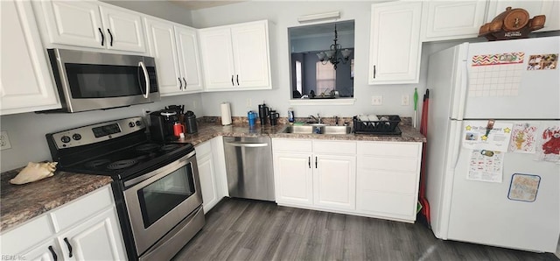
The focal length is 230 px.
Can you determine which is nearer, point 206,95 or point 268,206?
point 268,206

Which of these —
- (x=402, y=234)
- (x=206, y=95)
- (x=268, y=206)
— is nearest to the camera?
(x=402, y=234)

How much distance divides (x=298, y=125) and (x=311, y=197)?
2.75 feet

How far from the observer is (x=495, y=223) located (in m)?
1.84

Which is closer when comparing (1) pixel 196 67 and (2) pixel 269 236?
(2) pixel 269 236

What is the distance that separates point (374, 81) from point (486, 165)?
1.12 m

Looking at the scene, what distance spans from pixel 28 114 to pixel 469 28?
11.2 ft

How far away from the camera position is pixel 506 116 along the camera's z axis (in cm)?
165

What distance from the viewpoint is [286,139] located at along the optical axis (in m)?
2.44

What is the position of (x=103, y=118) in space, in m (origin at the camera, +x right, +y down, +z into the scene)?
(-1.57, -0.10, 2.08)

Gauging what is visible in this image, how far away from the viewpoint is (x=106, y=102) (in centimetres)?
173

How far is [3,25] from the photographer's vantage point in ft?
4.03

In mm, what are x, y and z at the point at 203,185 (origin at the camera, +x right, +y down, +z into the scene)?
(-800, 572, 2443)

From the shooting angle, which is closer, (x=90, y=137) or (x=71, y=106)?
(x=71, y=106)

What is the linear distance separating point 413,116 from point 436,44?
749 mm

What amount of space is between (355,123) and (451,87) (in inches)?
31.6

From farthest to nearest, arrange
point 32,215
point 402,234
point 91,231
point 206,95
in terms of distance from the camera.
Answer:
1. point 206,95
2. point 402,234
3. point 91,231
4. point 32,215

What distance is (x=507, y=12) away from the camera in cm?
171

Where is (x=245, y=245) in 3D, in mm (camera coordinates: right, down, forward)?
(-312, 1037, 2107)

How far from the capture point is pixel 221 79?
2812 mm

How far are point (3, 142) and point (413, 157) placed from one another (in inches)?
120

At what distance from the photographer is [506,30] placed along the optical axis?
1.72 metres

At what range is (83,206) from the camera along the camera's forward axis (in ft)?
4.42
